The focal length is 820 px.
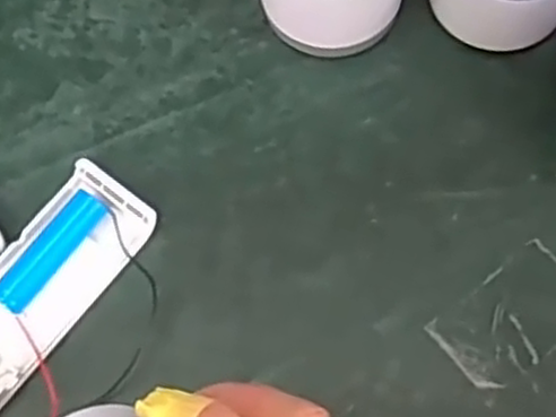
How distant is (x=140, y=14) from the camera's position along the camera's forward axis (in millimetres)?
351

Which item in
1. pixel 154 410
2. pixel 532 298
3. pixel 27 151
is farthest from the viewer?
pixel 27 151

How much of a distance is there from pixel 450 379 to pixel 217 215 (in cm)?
10.7

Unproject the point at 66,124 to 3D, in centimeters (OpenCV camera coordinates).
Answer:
(-8.7, -3.4, 33.9)

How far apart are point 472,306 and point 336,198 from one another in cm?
6.6

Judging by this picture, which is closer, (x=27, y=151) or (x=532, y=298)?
(x=532, y=298)

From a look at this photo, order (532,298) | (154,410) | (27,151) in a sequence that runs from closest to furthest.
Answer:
(154,410) < (532,298) < (27,151)

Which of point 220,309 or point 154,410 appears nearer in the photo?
point 154,410

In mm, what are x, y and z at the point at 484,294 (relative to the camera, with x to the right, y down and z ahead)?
(77, 32, 302)

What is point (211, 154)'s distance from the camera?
13.02 inches

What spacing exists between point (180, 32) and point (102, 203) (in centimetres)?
8.3

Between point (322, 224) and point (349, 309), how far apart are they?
0.113ft

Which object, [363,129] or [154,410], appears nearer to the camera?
[154,410]

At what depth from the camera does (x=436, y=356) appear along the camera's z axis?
0.973ft

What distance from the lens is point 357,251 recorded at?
311 millimetres

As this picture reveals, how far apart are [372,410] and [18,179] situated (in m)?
0.165

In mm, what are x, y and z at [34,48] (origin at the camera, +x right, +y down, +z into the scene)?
(-103, -68, 350)

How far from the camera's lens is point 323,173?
32.3 centimetres

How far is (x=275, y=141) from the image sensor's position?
32.9cm

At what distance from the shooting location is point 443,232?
311 millimetres

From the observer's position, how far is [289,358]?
301 millimetres

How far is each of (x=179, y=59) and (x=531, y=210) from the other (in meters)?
0.157

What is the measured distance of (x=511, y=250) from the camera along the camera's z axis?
0.306m
